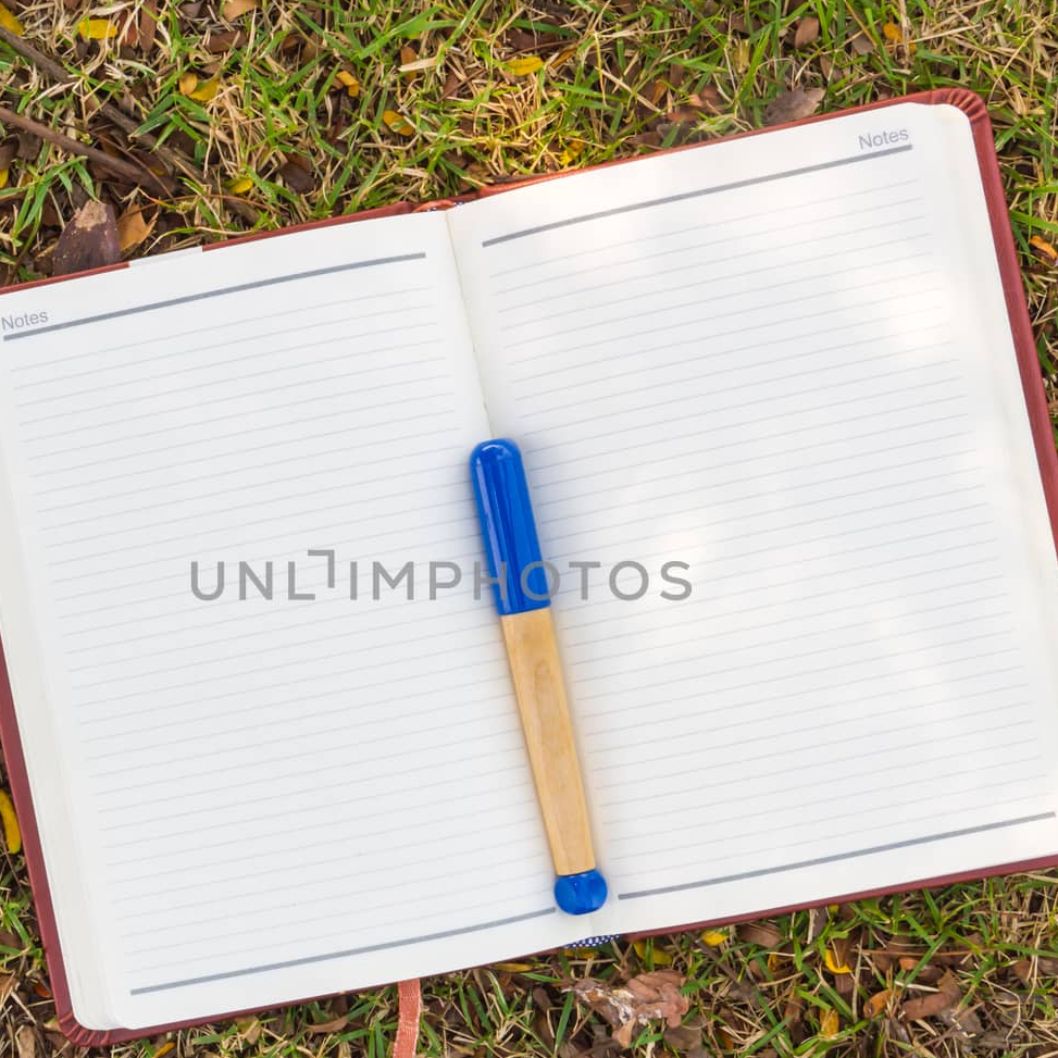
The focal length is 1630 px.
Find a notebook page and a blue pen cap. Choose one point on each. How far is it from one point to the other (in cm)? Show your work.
Notebook page: pixel (791, 517), depth ≈ 45.4 cm
Blue pen cap: pixel (509, 529), depth ≈ 44.3 cm
Offset across the image ≈ 7.9 cm
Depth offset = 45.4 - 44.3 = 1.1 cm
Straight-line distance = √(offset across the image² + depth offset²) = √(7.9² + 1.1²) = 8.0 cm
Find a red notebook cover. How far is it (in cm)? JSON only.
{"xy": [1042, 453], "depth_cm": 45.7}
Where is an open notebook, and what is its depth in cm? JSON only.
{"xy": [368, 633], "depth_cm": 45.5}
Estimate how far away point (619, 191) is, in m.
0.448
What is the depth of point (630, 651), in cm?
45.4
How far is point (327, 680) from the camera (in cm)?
45.6
